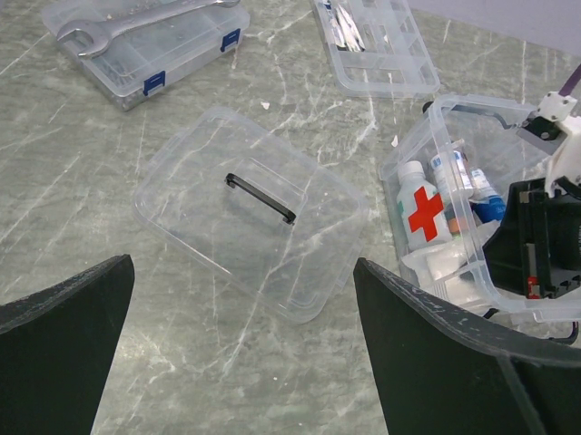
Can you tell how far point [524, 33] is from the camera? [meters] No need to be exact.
0.71 meters.
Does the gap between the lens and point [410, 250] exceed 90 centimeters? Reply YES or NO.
NO.
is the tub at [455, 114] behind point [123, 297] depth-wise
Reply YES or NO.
YES.
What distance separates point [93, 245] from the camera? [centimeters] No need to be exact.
36 centimeters.
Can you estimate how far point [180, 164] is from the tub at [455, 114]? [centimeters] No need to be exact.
31 centimeters.
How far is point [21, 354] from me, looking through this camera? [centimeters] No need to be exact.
8 centimeters.
